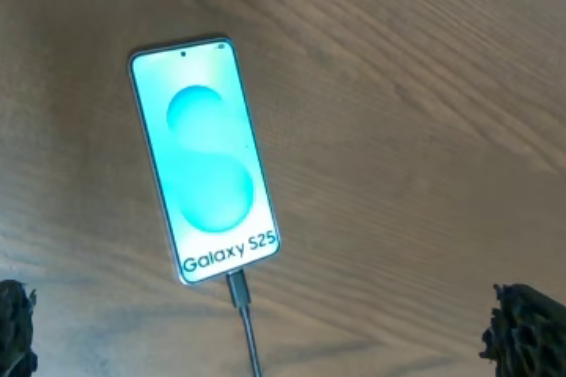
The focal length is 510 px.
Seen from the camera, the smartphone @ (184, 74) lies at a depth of 12.5 in.
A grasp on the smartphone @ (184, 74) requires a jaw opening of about 2.6 in.
